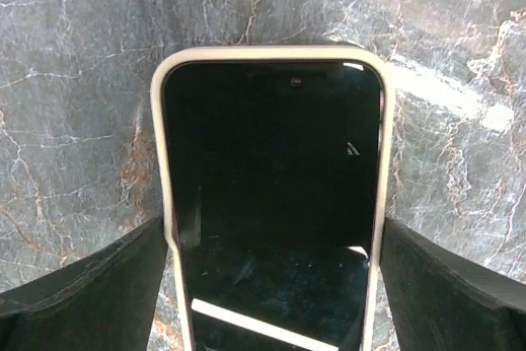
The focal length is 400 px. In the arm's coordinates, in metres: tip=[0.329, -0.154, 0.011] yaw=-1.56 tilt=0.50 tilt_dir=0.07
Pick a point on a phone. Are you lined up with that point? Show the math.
Phone: at (270, 221)
Going straight down, the gripper lands at: (271, 226)
Offset right in the image ≈ 0.000 m
Offset up in the image ≈ 0.008 m
Image right, in the arm's axes = (cos(yaw), sin(yaw)) = (cos(-1.56), sin(-1.56)) = (0.011, -1.000)
Image up, in the arm's axes = (-sin(yaw), cos(yaw)) = (1.000, 0.011)
Move = offset right × image right + offset up × image up = 0.000 × (0.011, -1.000) + 0.008 × (1.000, 0.011) = (0.008, 0.000) m
New position = tip + move = (0.329, -0.154) + (0.008, 0.000) = (0.337, -0.154) m
Distance to move = √(0.008² + 0.000²) = 0.008 m
Lined up (within 0.02 m)? 0.008 < 0.02, so yes
